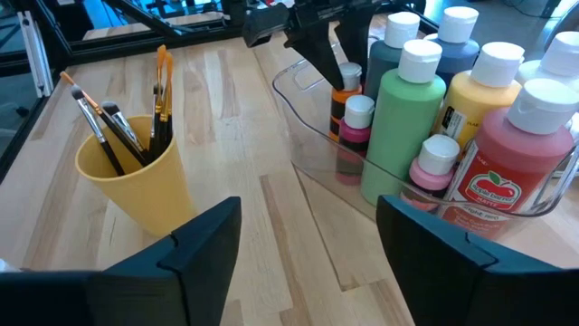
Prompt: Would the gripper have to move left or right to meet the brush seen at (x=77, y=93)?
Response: From what I can see, left.

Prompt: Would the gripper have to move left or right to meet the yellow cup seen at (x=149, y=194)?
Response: From what I can see, left.

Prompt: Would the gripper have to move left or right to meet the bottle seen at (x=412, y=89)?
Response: From what I can see, right.

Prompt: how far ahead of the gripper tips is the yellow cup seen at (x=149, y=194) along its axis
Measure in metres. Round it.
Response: That'd be 0.13 metres.

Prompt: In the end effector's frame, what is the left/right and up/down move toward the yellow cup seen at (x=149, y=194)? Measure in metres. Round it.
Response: You'd move 0.13 metres left and 0.06 metres down.

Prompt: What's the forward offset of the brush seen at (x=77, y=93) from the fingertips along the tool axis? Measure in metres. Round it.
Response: 0.15 metres or so.

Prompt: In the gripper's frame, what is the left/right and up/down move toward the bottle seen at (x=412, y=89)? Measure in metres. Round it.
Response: Go 0.08 metres right and 0.03 metres up.

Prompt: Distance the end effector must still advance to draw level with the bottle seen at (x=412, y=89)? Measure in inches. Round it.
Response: 5 inches in the pointing direction.

